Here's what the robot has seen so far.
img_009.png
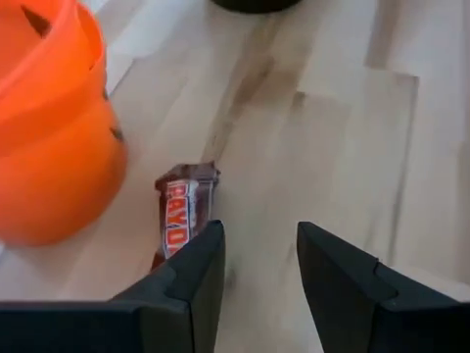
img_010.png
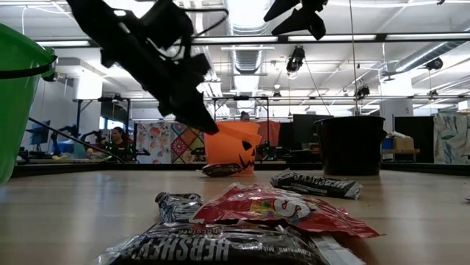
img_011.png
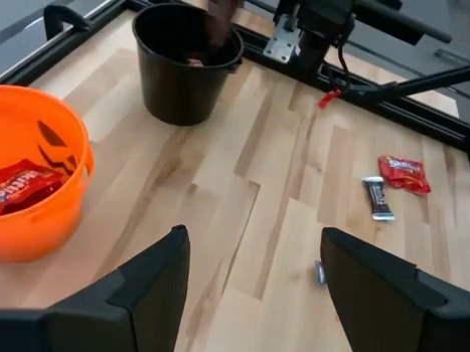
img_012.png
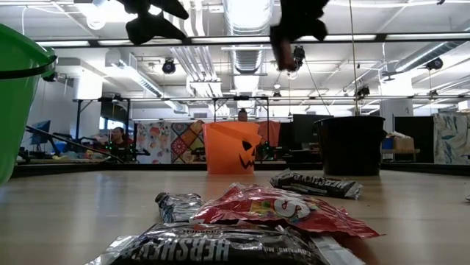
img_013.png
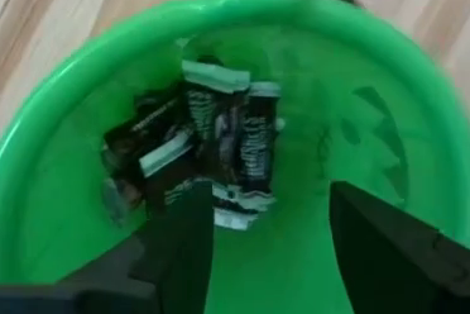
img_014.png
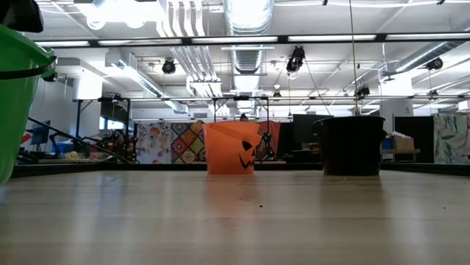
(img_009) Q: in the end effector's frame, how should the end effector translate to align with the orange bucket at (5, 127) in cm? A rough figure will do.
9 cm left and 4 cm up, then it's aligned.
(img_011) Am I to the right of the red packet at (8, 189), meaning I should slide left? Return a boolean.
True
